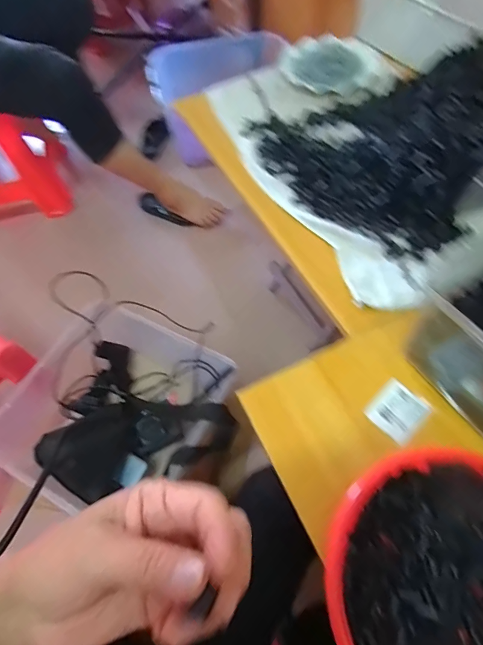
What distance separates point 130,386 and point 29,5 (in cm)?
108.6

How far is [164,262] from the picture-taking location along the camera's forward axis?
126.9 centimetres

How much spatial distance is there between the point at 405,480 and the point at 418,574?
77mm

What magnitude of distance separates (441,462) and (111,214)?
1119 millimetres

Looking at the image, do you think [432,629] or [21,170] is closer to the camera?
[432,629]

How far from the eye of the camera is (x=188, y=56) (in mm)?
1297

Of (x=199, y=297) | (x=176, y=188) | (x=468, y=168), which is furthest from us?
(x=199, y=297)

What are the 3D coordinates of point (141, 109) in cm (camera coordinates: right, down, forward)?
(-37.4, -79.8, 143.8)

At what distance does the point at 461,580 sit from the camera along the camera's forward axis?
341mm

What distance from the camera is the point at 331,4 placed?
53.16 inches

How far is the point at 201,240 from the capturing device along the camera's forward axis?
1277mm

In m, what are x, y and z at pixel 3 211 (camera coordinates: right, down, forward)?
(-0.799, -0.371, 1.286)

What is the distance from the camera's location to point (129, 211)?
119.1 centimetres

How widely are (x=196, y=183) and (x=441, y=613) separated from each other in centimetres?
131.9

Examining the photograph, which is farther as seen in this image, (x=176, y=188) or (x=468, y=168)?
(x=176, y=188)

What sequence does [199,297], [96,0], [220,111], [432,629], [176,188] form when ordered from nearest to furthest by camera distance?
[432,629], [220,111], [176,188], [199,297], [96,0]

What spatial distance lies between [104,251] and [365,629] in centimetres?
114.3

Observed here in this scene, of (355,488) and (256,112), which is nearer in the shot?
(355,488)

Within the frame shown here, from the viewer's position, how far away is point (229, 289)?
131.1cm

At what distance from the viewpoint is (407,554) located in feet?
1.155

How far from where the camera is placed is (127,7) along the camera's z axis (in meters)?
1.678

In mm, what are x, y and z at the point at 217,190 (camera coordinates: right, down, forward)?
(-86, -464, 1352)

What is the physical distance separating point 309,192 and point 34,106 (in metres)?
0.809
